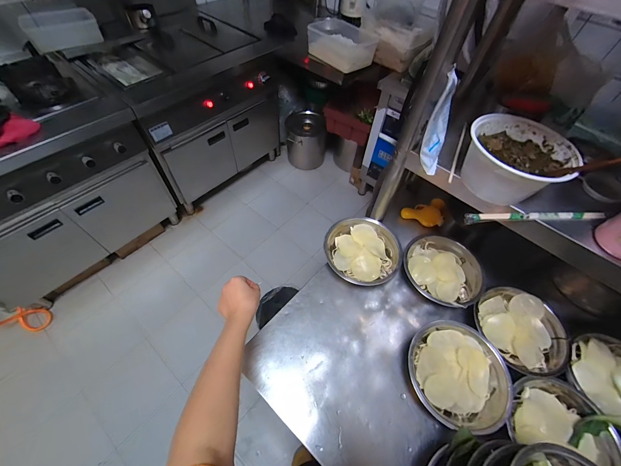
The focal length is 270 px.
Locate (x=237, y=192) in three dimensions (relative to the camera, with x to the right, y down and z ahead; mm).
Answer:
(-500, -279, 1814)

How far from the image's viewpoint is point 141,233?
1473mm

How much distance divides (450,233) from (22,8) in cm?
195.6

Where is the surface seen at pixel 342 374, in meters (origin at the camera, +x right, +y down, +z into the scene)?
(0.067, 0.297, 0.555)

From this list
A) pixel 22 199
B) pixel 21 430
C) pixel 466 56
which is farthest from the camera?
pixel 21 430

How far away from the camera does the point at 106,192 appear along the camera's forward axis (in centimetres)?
117.5

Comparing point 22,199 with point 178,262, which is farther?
point 178,262

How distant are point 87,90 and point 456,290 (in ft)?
4.942

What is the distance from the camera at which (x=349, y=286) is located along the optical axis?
66.7cm

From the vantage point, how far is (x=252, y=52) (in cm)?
201.0

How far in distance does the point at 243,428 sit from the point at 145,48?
185.7 cm

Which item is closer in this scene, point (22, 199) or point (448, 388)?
point (448, 388)

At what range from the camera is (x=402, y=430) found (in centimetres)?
50.3

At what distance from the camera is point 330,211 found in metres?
1.800

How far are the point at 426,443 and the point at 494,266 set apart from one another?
0.460 meters

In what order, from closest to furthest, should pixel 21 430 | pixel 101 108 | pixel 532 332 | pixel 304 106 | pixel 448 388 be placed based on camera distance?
pixel 448 388
pixel 532 332
pixel 101 108
pixel 21 430
pixel 304 106

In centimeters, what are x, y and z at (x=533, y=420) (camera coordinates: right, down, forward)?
(40.9, 34.3, 48.4)

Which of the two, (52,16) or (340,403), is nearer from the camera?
(340,403)

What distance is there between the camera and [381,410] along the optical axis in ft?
1.702

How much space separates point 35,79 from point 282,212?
48.39 inches

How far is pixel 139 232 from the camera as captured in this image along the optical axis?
145.0 cm

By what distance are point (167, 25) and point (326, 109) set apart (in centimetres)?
102.8

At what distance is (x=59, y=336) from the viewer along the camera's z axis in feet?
4.282
